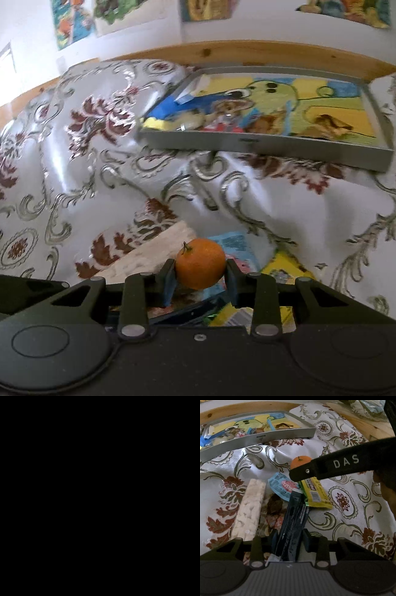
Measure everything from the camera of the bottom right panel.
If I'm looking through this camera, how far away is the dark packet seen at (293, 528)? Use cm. I'd say 15.1 cm.
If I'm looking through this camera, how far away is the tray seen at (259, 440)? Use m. It's 0.250 m away.
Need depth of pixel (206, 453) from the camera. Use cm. The camera is 18.6 cm from pixel (206, 453).
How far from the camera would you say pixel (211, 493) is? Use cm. The camera is 16.9 cm from pixel (211, 493).
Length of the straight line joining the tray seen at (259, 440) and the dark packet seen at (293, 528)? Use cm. Roughly 23.6 cm.
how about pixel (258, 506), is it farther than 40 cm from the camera nope
